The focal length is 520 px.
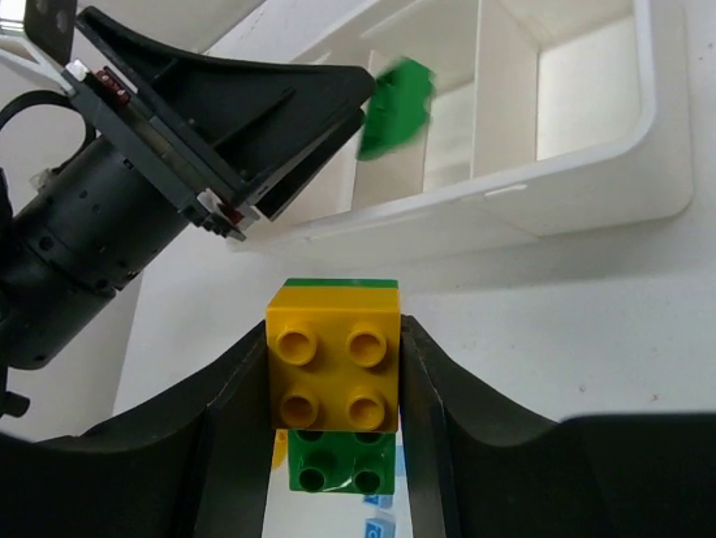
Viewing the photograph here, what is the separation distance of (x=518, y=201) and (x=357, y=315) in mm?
129

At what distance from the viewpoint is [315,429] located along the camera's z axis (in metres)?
0.125

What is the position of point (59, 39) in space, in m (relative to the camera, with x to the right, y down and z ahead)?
(-0.131, -0.101, 0.222)

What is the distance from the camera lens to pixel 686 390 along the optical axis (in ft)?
0.721

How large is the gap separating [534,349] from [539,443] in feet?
0.821

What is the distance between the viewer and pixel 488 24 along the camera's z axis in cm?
27.0

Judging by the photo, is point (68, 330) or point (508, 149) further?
point (508, 149)

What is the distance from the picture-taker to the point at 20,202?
71.8 cm

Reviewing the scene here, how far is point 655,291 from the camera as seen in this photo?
238 mm

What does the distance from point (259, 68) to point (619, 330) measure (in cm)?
20.4

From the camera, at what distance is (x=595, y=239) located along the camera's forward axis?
26.5 centimetres

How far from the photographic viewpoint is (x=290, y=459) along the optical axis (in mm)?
148

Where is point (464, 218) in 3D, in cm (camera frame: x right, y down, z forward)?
(5.2, -2.5, 25.0)

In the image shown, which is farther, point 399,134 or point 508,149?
point 508,149

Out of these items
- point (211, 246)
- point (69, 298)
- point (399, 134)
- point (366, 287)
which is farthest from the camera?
point (211, 246)

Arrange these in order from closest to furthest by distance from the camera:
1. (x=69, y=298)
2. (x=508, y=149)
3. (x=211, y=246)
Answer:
(x=69, y=298), (x=508, y=149), (x=211, y=246)

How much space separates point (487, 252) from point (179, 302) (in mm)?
444

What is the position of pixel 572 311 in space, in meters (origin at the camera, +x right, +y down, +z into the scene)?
(0.111, 0.022, 0.265)

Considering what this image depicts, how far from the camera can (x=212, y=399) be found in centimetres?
8.8

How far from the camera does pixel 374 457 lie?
0.146 meters

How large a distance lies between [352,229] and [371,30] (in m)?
0.134

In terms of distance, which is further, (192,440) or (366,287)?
(366,287)

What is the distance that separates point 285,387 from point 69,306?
151 mm
